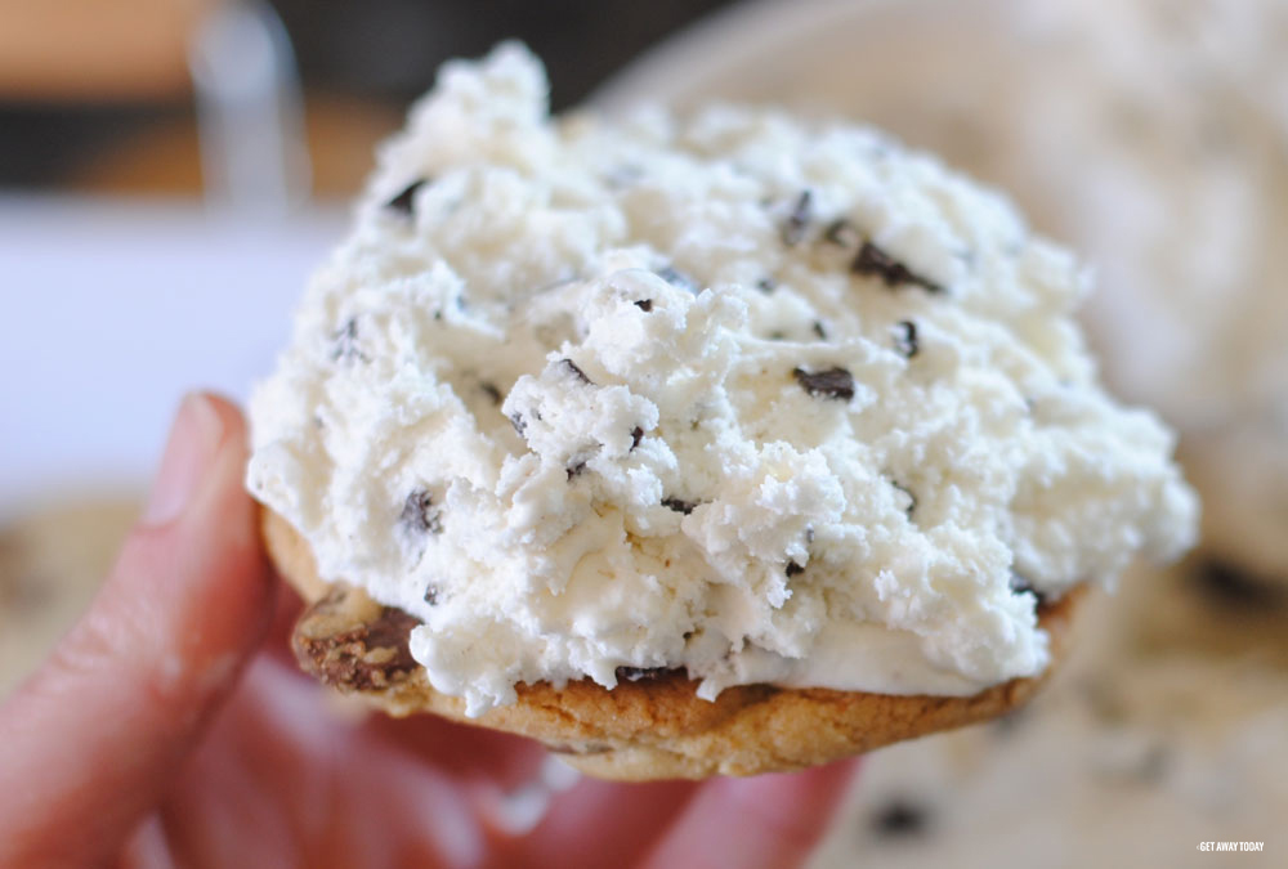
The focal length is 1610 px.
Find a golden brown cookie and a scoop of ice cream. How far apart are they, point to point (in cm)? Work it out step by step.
Golden brown cookie: at (636, 703), depth: about 13.7 cm
Scoop of ice cream: at (698, 406), depth: about 13.4 cm
Gap across the image: about 2.6 cm
Depth gap = 13.7 - 13.4 = 0.3 cm
Straight-line distance = sqrt(gap across the image^2 + depth gap^2) = sqrt(2.6^2 + 0.3^2) = 2.6 cm
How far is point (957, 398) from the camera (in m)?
0.143
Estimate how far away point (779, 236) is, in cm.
15.2
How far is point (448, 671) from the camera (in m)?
0.130
